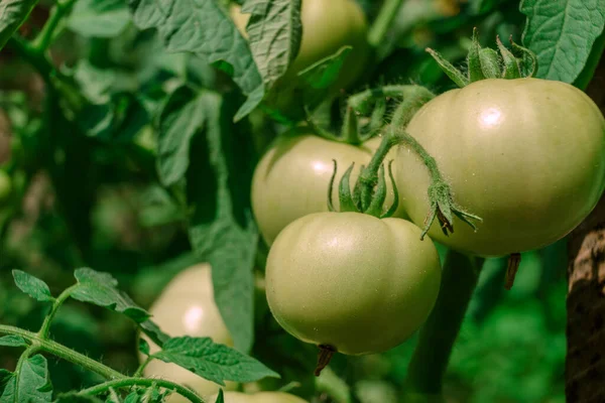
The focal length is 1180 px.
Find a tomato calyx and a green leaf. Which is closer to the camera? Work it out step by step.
Tomato calyx: at (490, 62), depth: about 46.4 cm
Green leaf: at (225, 213), depth: about 58.4 cm
Comparison: 46.4 < 58.4
Answer: tomato calyx
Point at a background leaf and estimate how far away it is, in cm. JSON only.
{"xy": [213, 360], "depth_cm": 46.7}
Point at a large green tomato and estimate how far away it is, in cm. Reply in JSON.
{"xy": [352, 281], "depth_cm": 44.4}
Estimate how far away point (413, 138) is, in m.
0.457
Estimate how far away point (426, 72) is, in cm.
58.5
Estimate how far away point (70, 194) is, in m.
0.701
